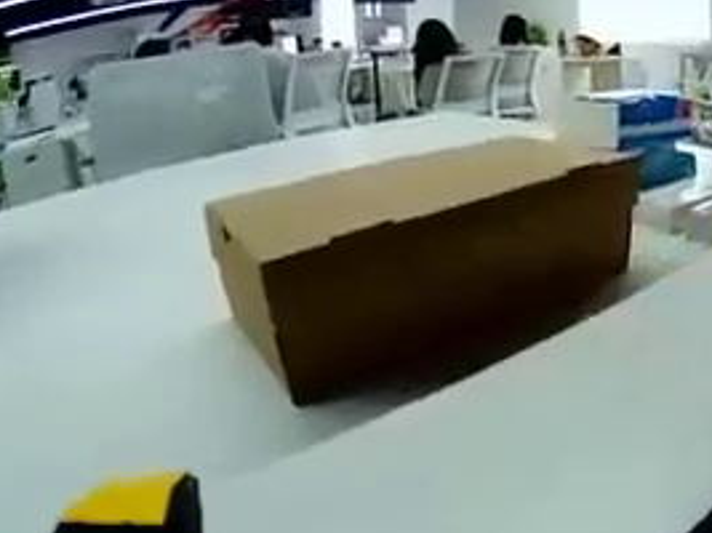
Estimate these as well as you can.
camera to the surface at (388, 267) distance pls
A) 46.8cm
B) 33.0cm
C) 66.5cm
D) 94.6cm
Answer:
B)
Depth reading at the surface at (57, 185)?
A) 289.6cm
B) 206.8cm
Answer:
A)
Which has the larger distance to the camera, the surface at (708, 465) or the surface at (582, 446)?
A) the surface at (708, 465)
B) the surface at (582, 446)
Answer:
B)
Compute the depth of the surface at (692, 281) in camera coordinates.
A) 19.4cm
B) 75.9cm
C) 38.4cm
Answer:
C)
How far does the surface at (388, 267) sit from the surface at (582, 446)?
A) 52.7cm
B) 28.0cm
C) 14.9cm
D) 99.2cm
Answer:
C)
